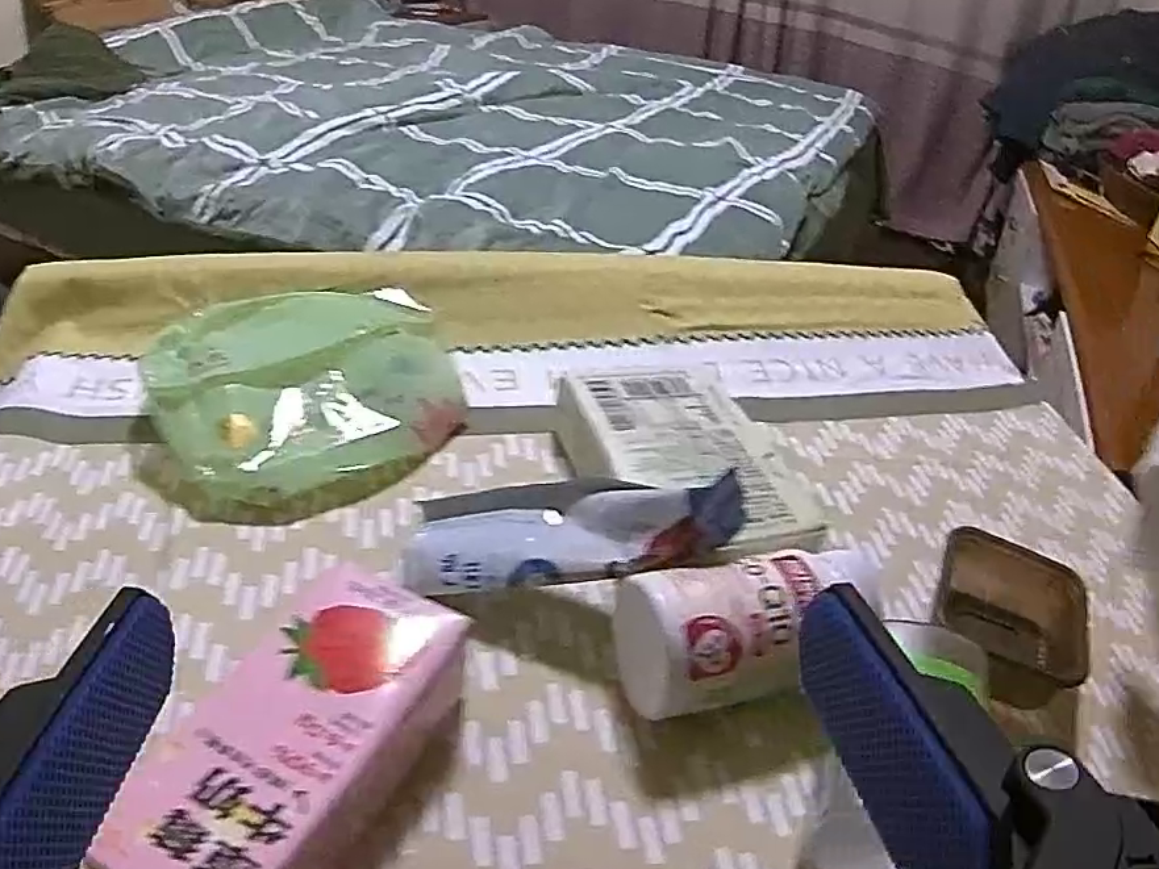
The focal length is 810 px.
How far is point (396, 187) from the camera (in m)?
1.092
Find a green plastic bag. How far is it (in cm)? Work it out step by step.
Location: (282, 397)
Edges: (154, 423), (457, 373)
Apparent span = √((457 - 154)² + (423 - 373)²) = 307 px
True span ≈ 13.7 cm
Distance from the camera = focal length × true span / apparent span = 810 × 13.7 / 307 = 36.1 cm
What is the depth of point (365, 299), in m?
0.395
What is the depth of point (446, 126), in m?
1.403
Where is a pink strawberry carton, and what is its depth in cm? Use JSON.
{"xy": [230, 818], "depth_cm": 16.7}
